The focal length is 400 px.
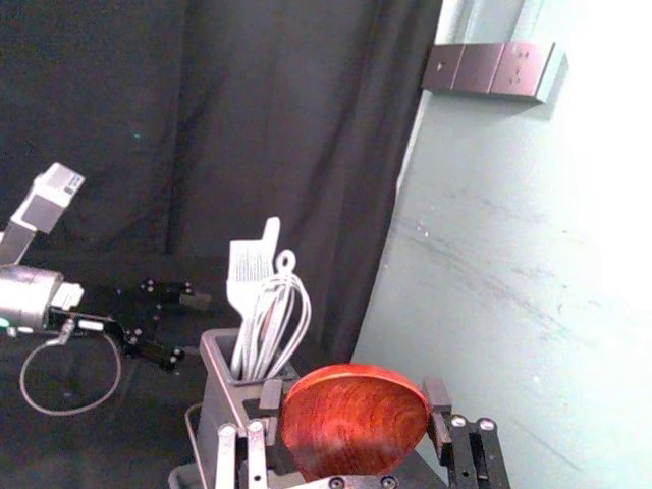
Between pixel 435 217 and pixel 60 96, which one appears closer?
pixel 60 96

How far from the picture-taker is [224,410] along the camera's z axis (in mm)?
271

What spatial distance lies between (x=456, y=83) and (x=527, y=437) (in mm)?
664

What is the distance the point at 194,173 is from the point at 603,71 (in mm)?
734

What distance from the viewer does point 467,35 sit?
0.804 metres

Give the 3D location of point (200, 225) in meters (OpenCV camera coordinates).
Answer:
(-0.270, -0.043, 0.866)

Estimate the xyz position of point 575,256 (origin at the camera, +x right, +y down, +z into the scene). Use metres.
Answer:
(0.400, 0.017, 0.637)

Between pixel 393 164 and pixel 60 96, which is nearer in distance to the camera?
pixel 60 96

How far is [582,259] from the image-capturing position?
62.9 centimetres

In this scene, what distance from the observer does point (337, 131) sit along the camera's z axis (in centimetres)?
88.6

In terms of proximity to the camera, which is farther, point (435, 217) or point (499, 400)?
point (435, 217)

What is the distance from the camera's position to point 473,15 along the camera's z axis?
79.2 centimetres

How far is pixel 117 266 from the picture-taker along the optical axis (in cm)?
75.6

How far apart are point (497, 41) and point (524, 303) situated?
1.609 ft

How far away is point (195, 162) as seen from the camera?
808 mm

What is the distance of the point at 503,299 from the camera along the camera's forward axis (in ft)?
2.409

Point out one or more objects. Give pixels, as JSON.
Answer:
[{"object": "bowl", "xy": [351, 419]}]

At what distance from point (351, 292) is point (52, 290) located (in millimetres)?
709
